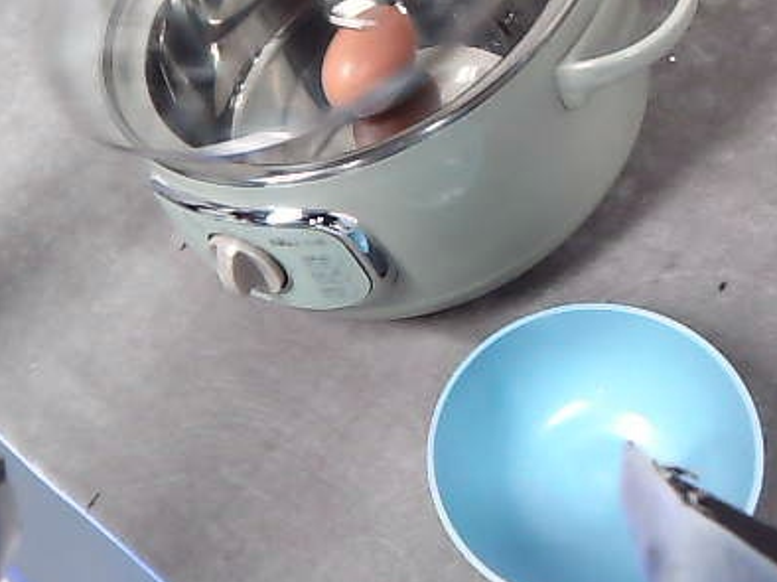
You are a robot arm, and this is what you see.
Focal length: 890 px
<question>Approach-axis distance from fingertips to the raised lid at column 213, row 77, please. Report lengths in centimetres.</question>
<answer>~37.8 centimetres.</answer>
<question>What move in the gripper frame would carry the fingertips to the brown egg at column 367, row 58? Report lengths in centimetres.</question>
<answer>Right: 2.0 centimetres, up: 3.0 centimetres, forward: 33.4 centimetres.</answer>
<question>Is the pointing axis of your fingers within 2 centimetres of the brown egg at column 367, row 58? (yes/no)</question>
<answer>No.</answer>
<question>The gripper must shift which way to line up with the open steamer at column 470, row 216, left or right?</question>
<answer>Right.</answer>
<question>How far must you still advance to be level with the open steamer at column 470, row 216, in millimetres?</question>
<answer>~240 millimetres.</answer>
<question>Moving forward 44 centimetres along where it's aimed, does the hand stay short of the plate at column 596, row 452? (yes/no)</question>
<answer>No.</answer>
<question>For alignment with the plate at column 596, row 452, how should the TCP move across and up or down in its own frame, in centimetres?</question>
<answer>Right: 11.4 centimetres, down: 11.9 centimetres.</answer>
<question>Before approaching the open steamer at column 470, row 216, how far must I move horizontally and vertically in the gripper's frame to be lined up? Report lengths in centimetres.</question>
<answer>Right: 6.0 centimetres, down: 2.4 centimetres.</answer>
